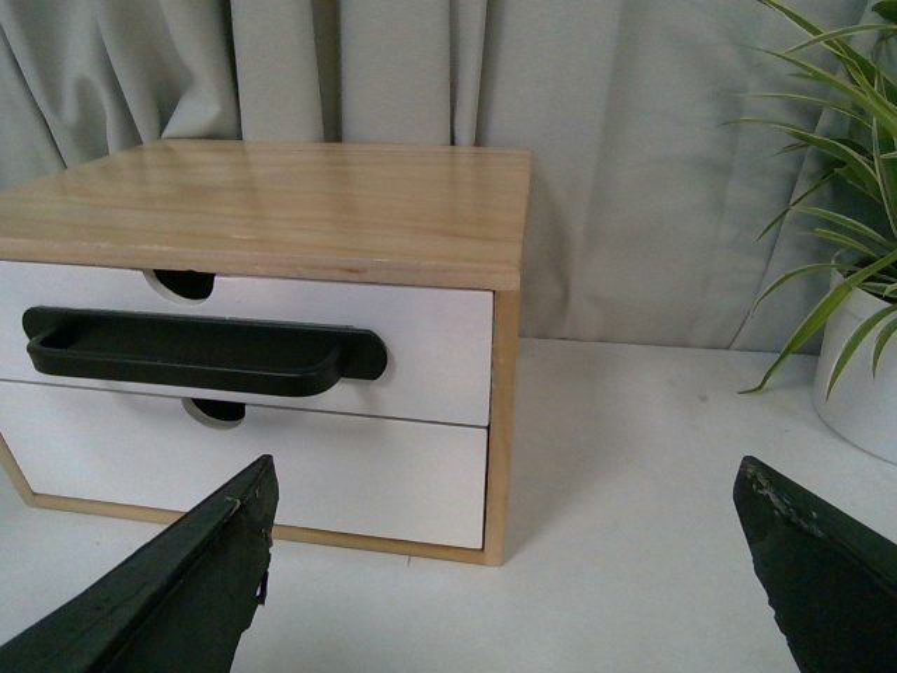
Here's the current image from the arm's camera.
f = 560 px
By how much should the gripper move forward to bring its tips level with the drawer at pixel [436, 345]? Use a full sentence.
Looking down the gripper's axis, the fingertips are behind the drawer at pixel [436, 345] by 164 millimetres.
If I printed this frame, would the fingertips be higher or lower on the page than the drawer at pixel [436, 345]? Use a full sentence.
The fingertips are lower in the frame.
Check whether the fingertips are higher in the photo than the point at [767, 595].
Yes.
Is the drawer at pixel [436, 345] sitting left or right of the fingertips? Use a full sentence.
Horizontally, the drawer at pixel [436, 345] is offset from the gripper to the left.
